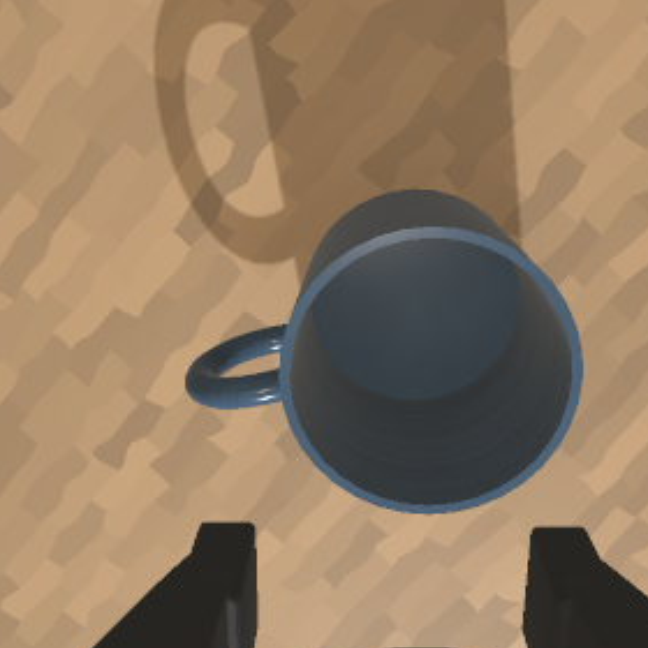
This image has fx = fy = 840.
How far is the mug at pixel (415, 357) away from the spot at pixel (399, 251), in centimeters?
~4.2 cm
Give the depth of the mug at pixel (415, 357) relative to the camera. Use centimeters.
~32.3 cm
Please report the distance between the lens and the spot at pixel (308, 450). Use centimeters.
~24.1 cm
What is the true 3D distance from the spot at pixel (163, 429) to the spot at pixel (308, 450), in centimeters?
~11.7 cm
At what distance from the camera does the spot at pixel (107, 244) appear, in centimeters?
~32.2 cm
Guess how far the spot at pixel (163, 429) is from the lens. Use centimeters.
~34.1 cm
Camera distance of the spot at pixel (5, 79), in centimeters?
~30.8 cm
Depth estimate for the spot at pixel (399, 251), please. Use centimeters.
~31.2 cm
